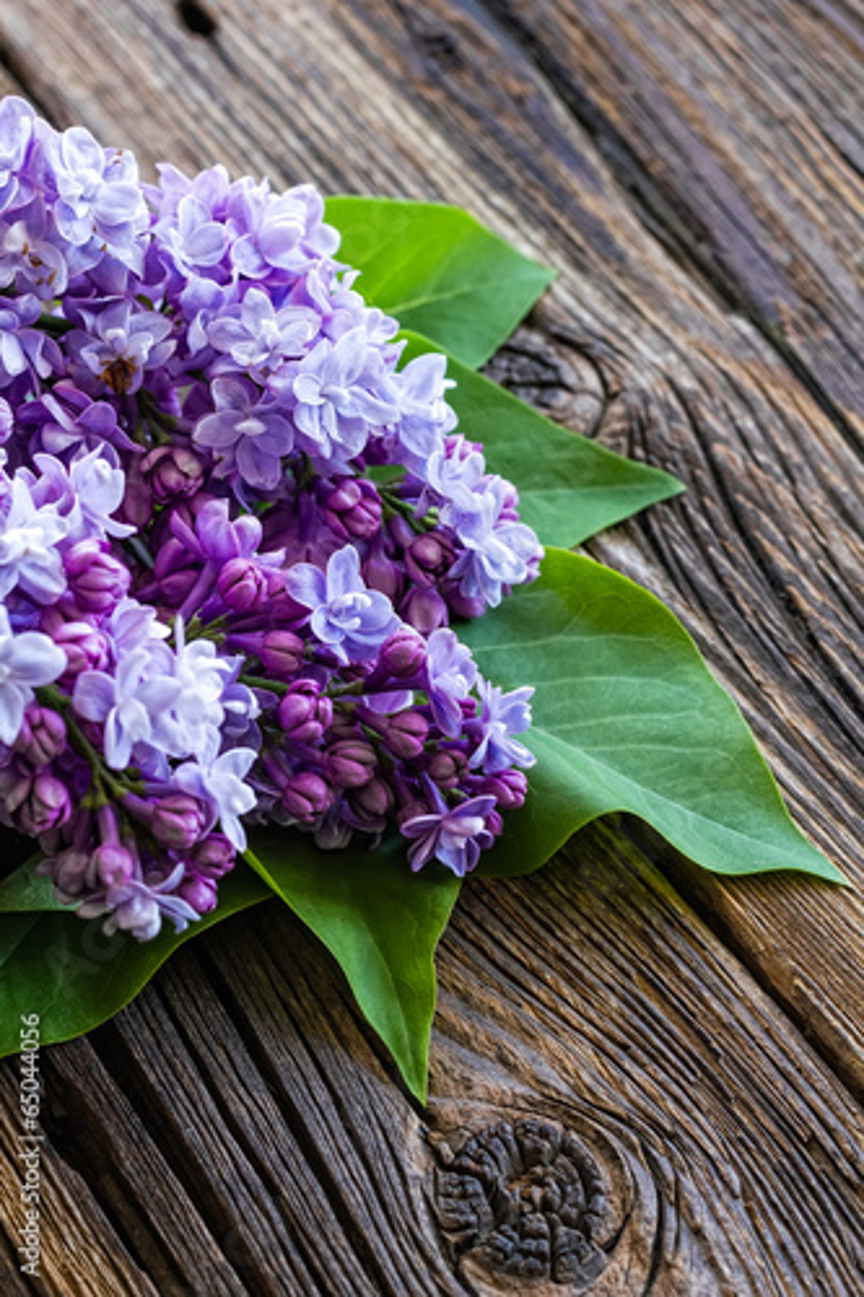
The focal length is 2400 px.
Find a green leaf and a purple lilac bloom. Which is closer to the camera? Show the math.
Green leaf: at (629, 727), depth ≈ 38.4 cm
Purple lilac bloom: at (336, 398), depth ≈ 33.9 cm
Depths: 33.9 < 38.4
Closer to the camera: purple lilac bloom
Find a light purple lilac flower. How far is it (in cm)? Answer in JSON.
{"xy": [245, 434], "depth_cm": 34.0}
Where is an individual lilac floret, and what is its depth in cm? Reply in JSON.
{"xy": [97, 198], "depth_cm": 33.7}
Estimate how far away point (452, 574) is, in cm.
35.4
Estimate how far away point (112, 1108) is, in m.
0.355
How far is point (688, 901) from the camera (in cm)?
38.7
